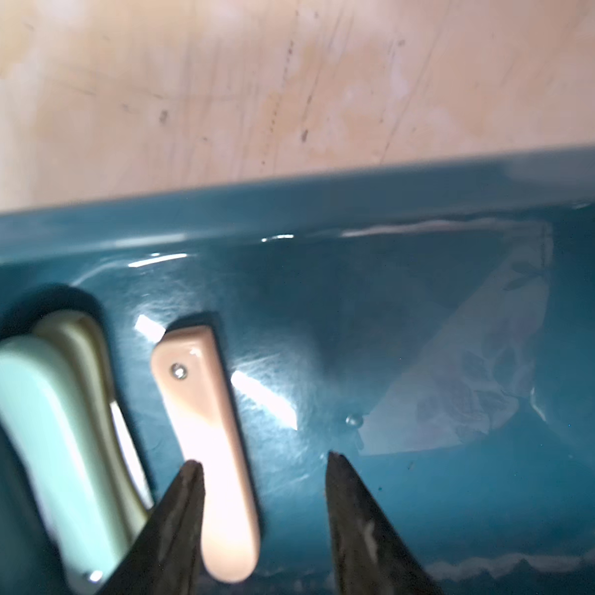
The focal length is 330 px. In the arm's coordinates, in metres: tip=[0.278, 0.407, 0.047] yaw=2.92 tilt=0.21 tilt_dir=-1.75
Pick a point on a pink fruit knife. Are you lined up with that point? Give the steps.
Pink fruit knife: at (211, 438)
Where the gripper would land: (269, 419)
Offset right in the image ≈ -0.020 m
Offset up in the image ≈ 0.001 m
Image right, in the arm's axes = (cos(yaw), sin(yaw)) = (cos(2.92), sin(2.92)) = (-0.976, 0.220)
Image up, in the arm's axes = (-sin(yaw), cos(yaw)) = (-0.220, -0.976)
Move = offset right × image right + offset up × image up = -0.020 × (-0.976, 0.220) + 0.001 × (-0.220, -0.976) = (0.019, -0.005) m
New position = tip + move = (0.278, 0.407) + (0.019, -0.005) = (0.297, 0.402) m
Distance to move = √(0.019² + (-0.005)²) = 0.01965 m
Lined up (within 0.02 m)? 0.01965 < 0.02, so yes
